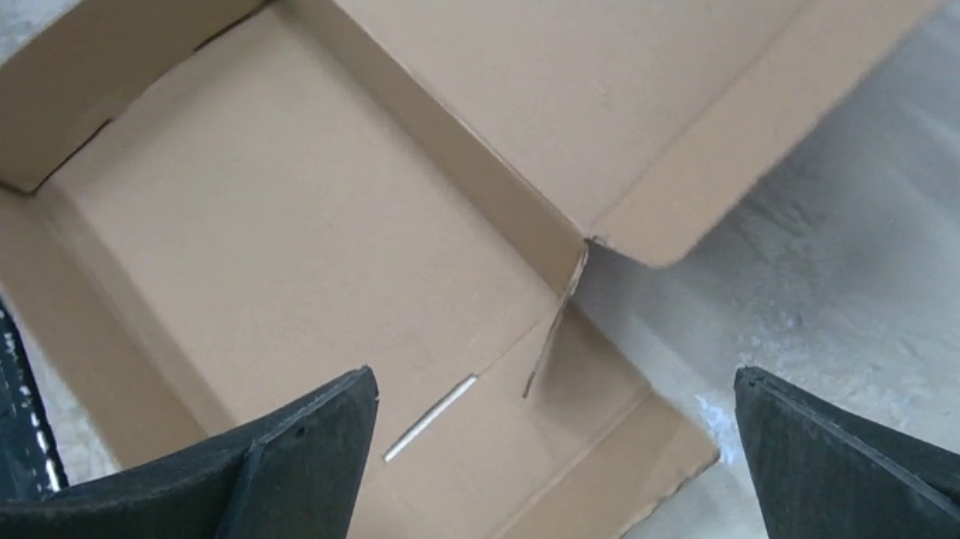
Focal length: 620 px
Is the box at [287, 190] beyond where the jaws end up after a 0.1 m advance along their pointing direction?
Yes.
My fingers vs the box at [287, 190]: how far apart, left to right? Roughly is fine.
0.16 m to the left.
